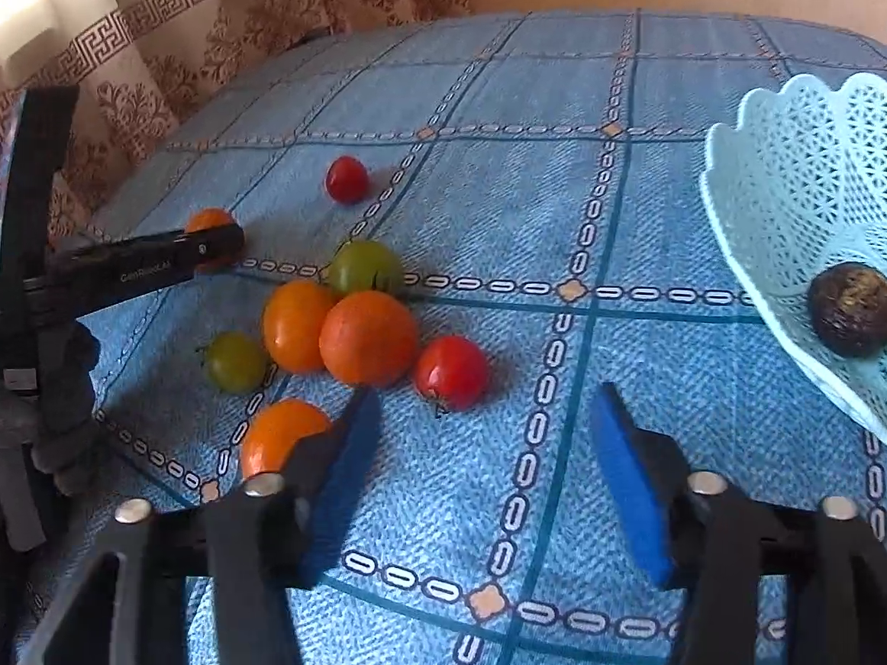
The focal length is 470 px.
### I need the width of the red tomato seen at (x=450, y=369).
It measures about 1.1 in.

### Determine the distance from the red tomato seen at (x=450, y=369) to the green fruit seen at (x=234, y=359).
~4.1 in

### Could you estimate how far the red tomato seen at (x=450, y=369) is from the camera?
Estimated at 6.4 in.

### I want to know how far the pale blue lattice plastic basket is from the camera.
It's 7.4 in away.

